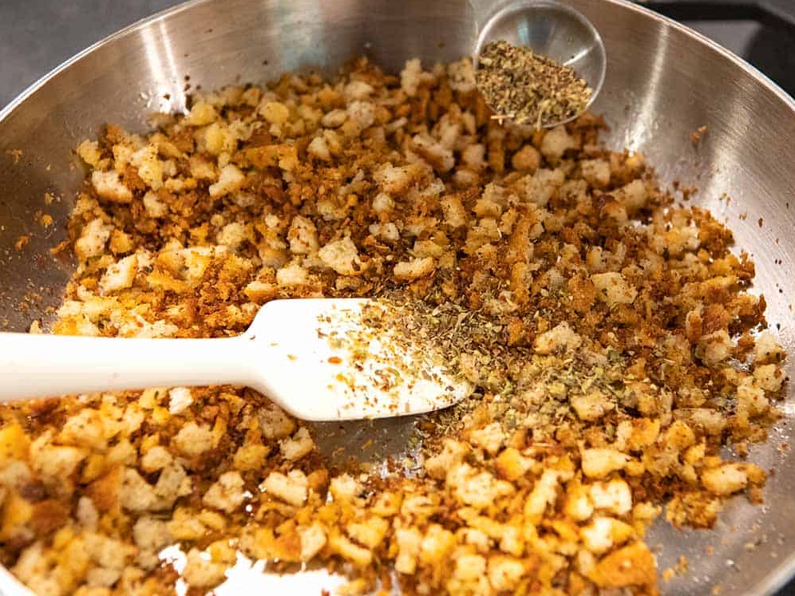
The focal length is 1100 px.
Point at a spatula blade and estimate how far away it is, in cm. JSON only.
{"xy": [346, 364], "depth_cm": 32.7}
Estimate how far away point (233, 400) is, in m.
0.330
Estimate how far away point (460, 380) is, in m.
0.332
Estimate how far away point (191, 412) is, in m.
0.326
